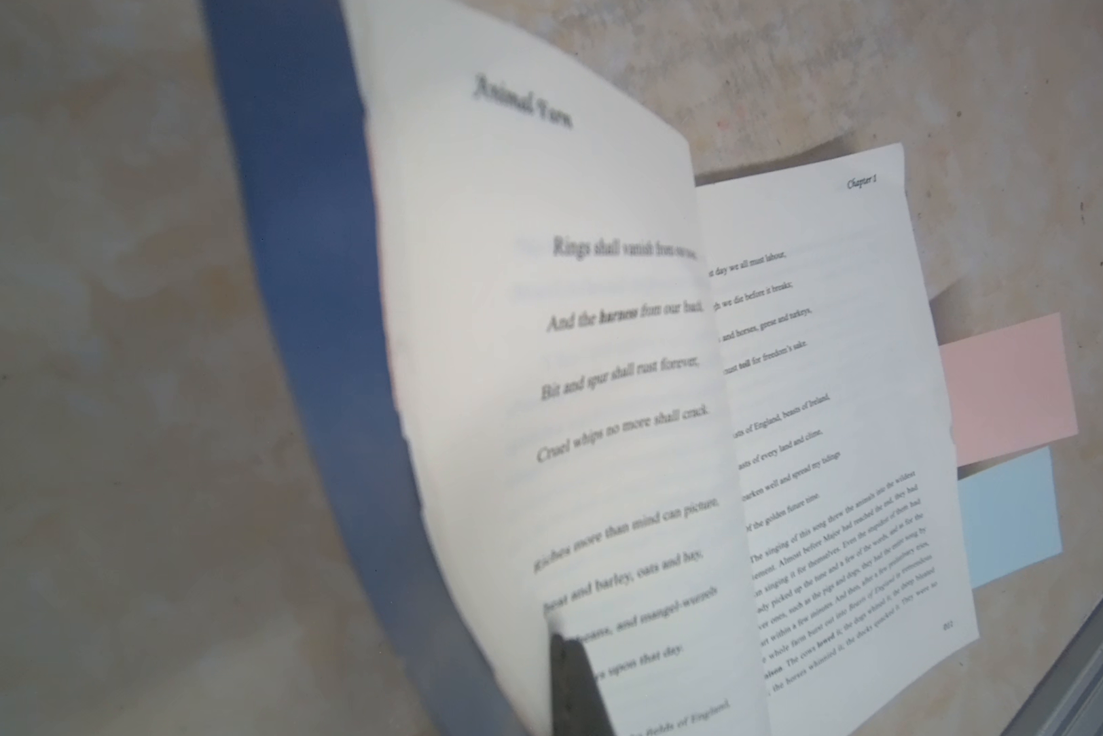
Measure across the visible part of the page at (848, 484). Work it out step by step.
Actual size ≈ 21.4 cm
Endpoints: (804, 166), (879, 706)
Apparent size = √((879 − 804)² + (706 − 166)²) = 545 px
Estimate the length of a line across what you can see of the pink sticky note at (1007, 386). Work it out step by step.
Actual size ≈ 5.9 cm
Endpoints: (993, 331), (1024, 449)
Apparent size = √((1024 − 993)² + (449 − 331)²) = 122 px
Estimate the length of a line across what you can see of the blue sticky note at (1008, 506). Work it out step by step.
Actual size ≈ 5.2 cm
Endpoints: (1003, 463), (1017, 569)
Apparent size = √((1017 − 1003)² + (569 − 463)²) = 107 px
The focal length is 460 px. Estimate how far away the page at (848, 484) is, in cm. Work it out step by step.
Distance = focal length × actual size ÷ apparent size = 460 × 21.4 ÷ 545 = 18.1 cm
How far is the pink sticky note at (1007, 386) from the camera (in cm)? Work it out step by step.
Distance = focal length × actual size ÷ apparent size = 460 × 5.9 ÷ 122 = 22.2 cm
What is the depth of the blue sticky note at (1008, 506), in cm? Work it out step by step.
Distance = focal length × actual size ÷ apparent size = 460 × 5.2 ÷ 107 = 22.4 cm
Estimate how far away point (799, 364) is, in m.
0.170
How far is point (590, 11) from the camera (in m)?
0.151
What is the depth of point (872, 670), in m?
0.192
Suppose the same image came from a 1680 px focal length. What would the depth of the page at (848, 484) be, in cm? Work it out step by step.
Distance = focal length × actual size ÷ apparent size = 1680 × 21.4 ÷ 545 = 66.0 cm
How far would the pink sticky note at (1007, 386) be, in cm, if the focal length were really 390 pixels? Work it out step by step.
Distance = focal length × actual size ÷ apparent size = 390 × 5.9 ÷ 122 = 18.9 cm
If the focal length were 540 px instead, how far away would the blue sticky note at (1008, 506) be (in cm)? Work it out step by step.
Distance = focal length × actual size ÷ apparent size = 540 × 5.2 ÷ 107 = 26.2 cm
